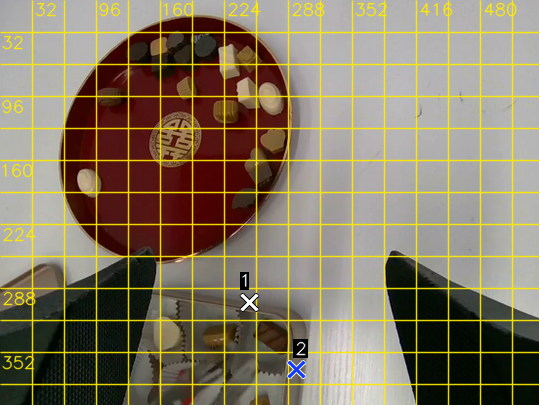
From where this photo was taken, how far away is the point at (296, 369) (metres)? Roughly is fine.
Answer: 0.35 m
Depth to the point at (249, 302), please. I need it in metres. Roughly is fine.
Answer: 0.39 m
